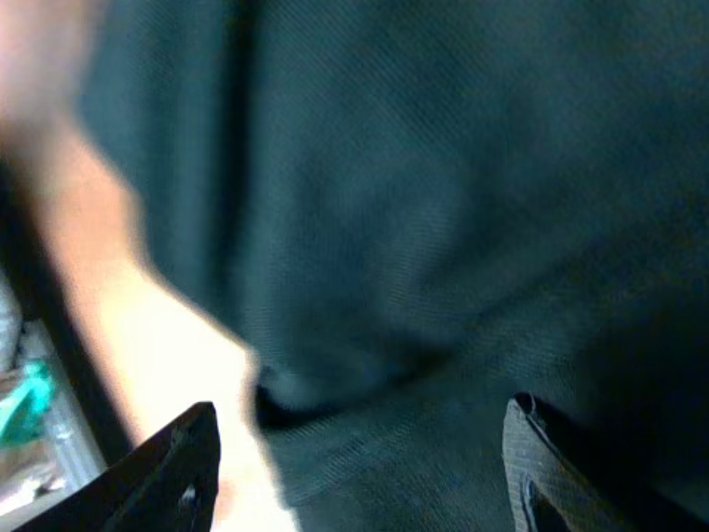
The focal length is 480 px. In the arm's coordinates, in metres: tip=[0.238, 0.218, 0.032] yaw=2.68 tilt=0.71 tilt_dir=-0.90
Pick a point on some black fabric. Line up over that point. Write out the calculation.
Black fabric: pixel (486, 194)
Where the gripper would land: (454, 378)
Error right in the picture ≈ 0.009 m
Error up in the picture ≈ 0.048 m
Picture right, in the arm's axes = (cos(yaw), sin(yaw)) = (cos(2.68), sin(2.68)) = (-0.895, 0.445)
Picture up, in the arm's axes = (-sin(yaw), cos(yaw)) = (-0.445, -0.895)
Move = error right * picture right + error up * picture up = 0.009 * (-0.895, 0.445) + 0.048 * (-0.445, -0.895) = (-0.029, -0.039) m
Goal = tip + move = (0.238, 0.218) + (-0.029, -0.039) = (0.209, 0.179) m
Length of the move = sqrt((-0.029)^2 + (-0.039)^2) = 0.049 m
Lined up before moving (within 0.02 m)? 0.049 >= 0.02, so no
